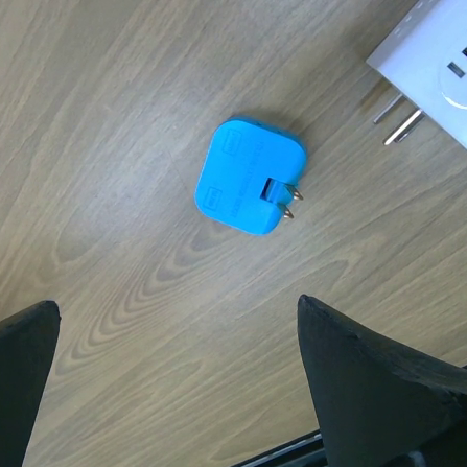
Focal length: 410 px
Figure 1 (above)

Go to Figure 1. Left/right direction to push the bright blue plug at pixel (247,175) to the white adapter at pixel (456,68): right.
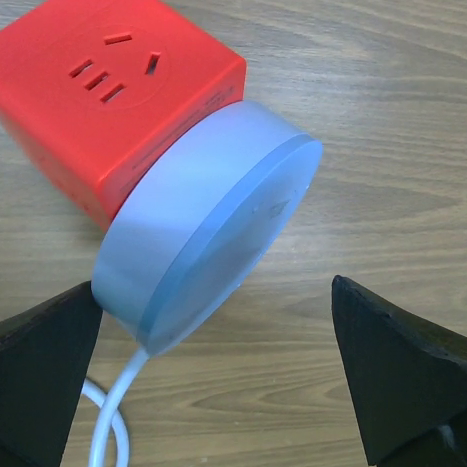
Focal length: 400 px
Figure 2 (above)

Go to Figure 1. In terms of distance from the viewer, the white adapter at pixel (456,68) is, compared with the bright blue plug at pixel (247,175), closer.
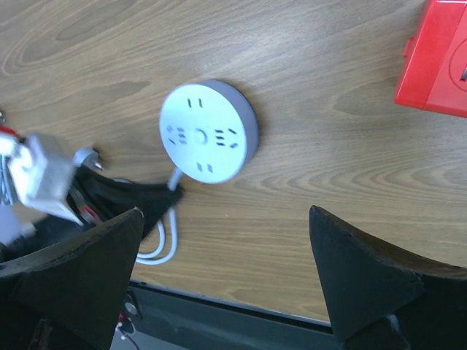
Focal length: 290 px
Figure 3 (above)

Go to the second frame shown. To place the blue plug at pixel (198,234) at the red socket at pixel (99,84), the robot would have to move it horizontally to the left in the image.
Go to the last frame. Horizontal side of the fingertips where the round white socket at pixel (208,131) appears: left
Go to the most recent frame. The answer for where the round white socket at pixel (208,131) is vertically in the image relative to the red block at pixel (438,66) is down.
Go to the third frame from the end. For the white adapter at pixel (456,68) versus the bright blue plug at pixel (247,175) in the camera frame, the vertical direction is up.
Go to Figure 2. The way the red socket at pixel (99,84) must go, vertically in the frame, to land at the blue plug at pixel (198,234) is down.
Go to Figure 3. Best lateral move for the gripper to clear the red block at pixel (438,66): left.
